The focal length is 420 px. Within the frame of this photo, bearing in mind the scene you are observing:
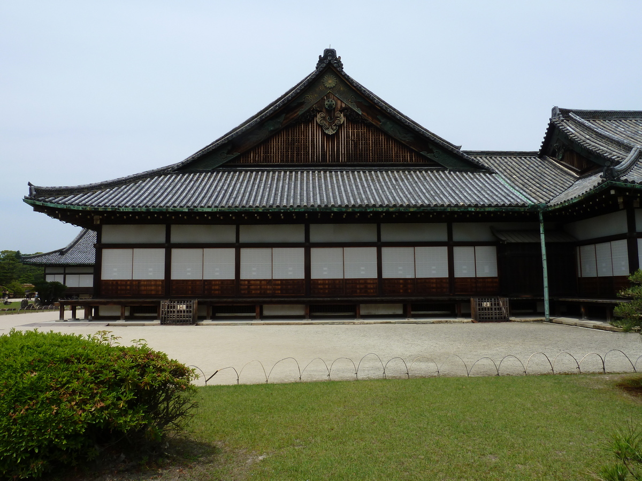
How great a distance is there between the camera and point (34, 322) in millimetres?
16562

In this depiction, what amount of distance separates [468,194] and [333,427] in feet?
44.8

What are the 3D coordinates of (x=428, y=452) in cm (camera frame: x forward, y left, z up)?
(406, -105, -206)

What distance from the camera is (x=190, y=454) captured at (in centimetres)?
412

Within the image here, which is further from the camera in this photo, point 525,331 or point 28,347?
point 525,331

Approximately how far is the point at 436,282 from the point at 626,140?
1022 centimetres

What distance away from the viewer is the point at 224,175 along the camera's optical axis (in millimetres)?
18250

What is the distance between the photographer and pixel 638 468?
11.3 feet

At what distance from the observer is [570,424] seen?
4676 mm

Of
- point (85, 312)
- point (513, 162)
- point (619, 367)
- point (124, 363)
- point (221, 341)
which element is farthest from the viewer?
point (513, 162)

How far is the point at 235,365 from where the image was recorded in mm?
8008

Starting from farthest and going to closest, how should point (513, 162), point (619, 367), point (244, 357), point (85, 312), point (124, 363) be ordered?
point (513, 162) → point (85, 312) → point (244, 357) → point (619, 367) → point (124, 363)

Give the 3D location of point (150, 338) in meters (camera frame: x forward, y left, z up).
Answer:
(11.56, 4.73, -2.72)

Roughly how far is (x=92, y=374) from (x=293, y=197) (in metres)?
12.9

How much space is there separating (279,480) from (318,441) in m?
0.85

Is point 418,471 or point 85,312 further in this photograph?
point 85,312

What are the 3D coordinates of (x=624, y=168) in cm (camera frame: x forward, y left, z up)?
(1259, -915, 217)

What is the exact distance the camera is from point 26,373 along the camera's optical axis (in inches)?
135

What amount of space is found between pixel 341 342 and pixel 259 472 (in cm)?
700

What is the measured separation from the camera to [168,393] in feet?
13.1

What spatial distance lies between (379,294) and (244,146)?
882cm

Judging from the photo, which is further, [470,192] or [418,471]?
[470,192]

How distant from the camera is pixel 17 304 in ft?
119
